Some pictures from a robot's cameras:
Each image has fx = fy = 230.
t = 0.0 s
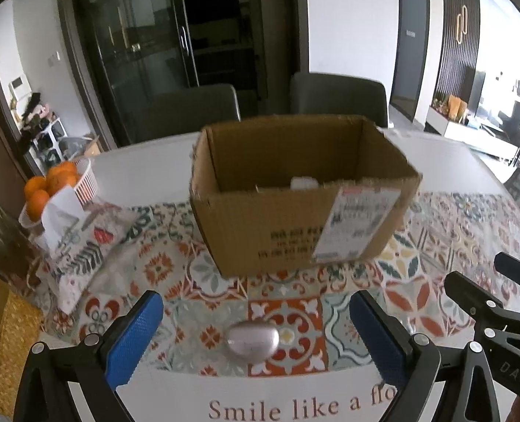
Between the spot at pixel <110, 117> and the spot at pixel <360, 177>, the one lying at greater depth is the spot at pixel <110, 117>.
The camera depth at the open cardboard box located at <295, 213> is 8.3 inches.
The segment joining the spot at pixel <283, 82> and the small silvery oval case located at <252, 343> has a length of 64.8 inches.
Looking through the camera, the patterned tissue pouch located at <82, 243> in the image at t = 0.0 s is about 11.3 inches away.
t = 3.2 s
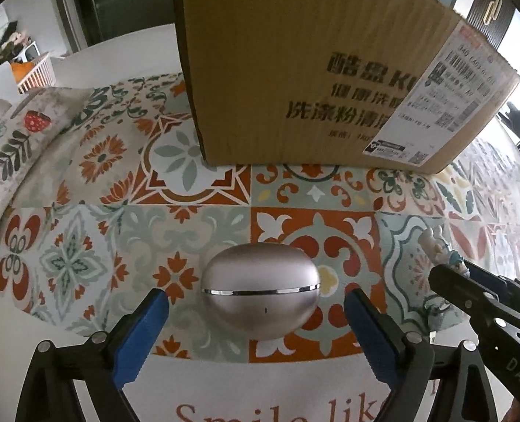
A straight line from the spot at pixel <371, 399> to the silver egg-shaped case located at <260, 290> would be 4.5 inches long.
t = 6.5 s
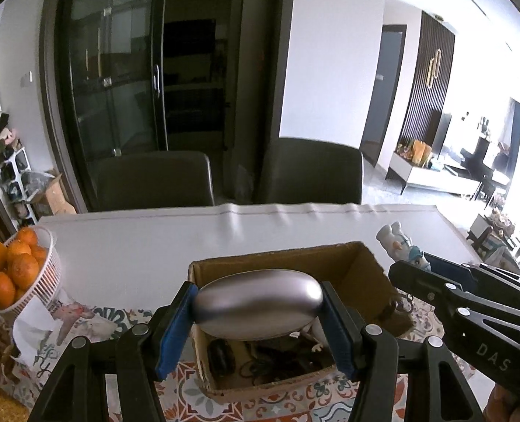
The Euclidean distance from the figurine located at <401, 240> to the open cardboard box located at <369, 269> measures 6.4 inches.
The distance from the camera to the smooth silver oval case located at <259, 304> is 3.5 inches.
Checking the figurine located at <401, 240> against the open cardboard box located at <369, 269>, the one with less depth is the figurine.
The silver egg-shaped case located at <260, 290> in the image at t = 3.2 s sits 4.1 inches from the camera.
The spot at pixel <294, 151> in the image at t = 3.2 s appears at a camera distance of 6.2 inches.
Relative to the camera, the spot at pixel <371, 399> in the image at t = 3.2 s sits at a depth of 3.9 inches.
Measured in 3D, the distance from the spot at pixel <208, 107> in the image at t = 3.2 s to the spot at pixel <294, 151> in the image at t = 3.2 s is 2.7 inches.
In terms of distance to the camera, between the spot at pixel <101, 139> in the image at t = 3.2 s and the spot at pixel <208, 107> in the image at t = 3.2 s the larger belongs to the spot at pixel <101, 139> in the image at t = 3.2 s.
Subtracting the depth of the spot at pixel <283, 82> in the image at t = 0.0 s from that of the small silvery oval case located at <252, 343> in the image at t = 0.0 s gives -48.7 inches.
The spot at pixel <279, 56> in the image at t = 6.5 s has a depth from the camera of 41.7 inches.
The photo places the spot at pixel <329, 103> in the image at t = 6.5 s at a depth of 50.4 inches.
